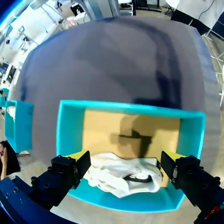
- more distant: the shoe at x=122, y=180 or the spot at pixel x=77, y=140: The spot at pixel x=77, y=140
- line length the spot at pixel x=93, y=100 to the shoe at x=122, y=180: 11.4 inches
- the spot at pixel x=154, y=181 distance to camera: 7.3 inches
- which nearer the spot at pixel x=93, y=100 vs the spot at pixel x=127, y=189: The spot at pixel x=127, y=189
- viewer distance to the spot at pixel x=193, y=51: 11.6 inches
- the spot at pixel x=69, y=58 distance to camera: 17.7 inches
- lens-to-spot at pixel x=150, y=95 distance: 12.8 inches
